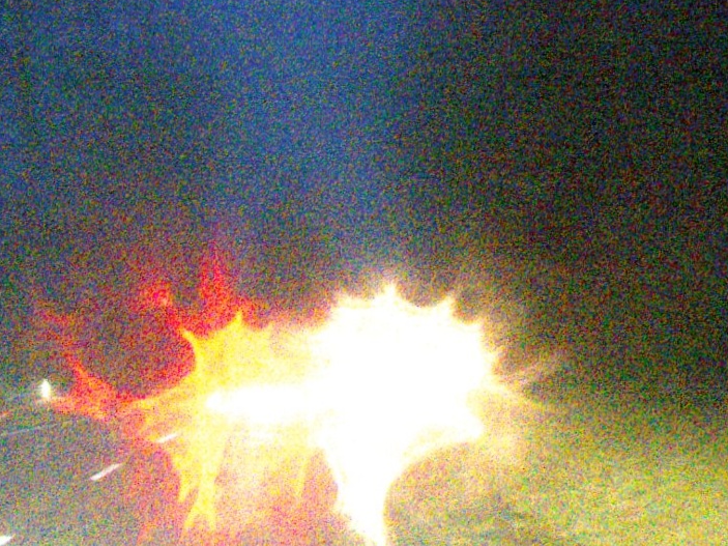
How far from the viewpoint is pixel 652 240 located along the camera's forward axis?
1157 inches

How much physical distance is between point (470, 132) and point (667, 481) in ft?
81.0

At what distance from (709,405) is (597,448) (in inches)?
54.9

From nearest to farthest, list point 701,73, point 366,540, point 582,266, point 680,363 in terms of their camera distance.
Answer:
point 366,540 < point 680,363 < point 701,73 < point 582,266

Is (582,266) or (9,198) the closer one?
(582,266)

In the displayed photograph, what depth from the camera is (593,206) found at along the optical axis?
31.0 metres

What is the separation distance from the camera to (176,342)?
28.1m

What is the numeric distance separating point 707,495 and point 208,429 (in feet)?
53.4

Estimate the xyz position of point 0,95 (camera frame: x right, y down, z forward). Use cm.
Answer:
(-1268, -592, 5793)

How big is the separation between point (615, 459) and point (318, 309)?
12535 millimetres

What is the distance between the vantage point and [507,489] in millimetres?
18698

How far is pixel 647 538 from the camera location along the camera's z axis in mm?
12621

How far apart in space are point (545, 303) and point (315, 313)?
527 inches

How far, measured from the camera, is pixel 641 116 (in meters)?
28.1

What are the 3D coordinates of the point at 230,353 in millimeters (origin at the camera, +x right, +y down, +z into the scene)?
(-2245, 1300, 28052)

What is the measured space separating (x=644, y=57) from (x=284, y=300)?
6.96 meters

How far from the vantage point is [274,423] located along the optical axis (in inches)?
1106

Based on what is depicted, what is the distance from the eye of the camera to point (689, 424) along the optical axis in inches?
618

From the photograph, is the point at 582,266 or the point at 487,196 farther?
the point at 487,196

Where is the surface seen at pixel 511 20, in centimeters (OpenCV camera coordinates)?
(282, -464, 3297)

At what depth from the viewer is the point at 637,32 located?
25552 millimetres

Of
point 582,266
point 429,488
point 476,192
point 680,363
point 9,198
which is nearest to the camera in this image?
point 429,488

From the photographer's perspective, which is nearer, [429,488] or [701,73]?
[429,488]
